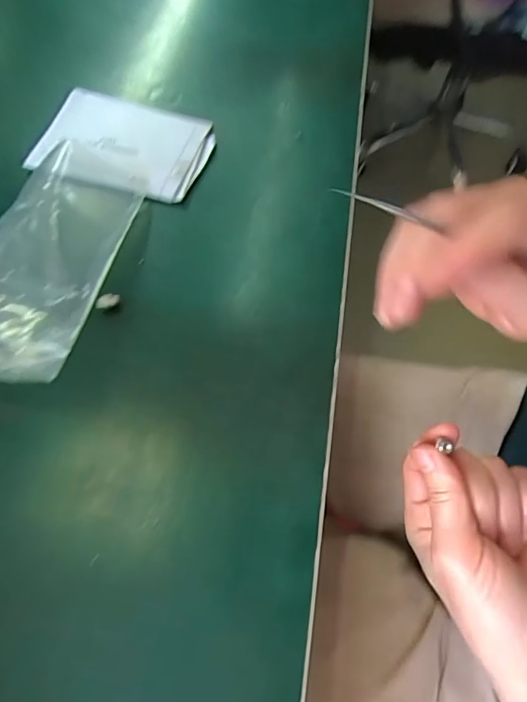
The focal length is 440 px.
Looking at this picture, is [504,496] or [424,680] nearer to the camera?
[504,496]

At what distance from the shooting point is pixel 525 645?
17.3cm

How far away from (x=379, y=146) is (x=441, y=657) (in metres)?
1.30

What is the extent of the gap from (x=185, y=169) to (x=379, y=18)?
854 millimetres

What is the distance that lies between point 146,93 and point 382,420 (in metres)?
0.33

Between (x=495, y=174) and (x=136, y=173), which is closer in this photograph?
(x=136, y=173)

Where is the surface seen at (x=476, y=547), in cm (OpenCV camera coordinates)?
(9.2, 8.5, 18.8)

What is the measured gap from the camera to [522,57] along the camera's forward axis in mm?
918

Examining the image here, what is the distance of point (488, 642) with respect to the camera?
0.592ft

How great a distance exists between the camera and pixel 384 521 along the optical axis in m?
0.39

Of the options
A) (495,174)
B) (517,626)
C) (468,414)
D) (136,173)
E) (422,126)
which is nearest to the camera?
(517,626)

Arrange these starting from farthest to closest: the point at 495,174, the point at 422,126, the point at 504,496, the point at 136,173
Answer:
the point at 495,174
the point at 422,126
the point at 136,173
the point at 504,496

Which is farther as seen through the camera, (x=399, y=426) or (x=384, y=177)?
(x=384, y=177)

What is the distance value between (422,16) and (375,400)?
2.981 ft

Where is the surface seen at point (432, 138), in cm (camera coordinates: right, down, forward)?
(51.3, -64.5, 133.2)

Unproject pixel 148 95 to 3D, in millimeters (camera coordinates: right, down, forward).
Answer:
(-86, -191, 329)

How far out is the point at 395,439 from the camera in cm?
39.5

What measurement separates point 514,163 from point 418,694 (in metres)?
1.43

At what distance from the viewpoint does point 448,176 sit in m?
1.42

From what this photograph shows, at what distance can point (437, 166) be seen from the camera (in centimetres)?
139.3

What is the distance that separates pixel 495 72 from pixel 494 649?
1.13m

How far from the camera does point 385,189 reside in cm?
140.0

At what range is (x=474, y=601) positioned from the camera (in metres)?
0.18
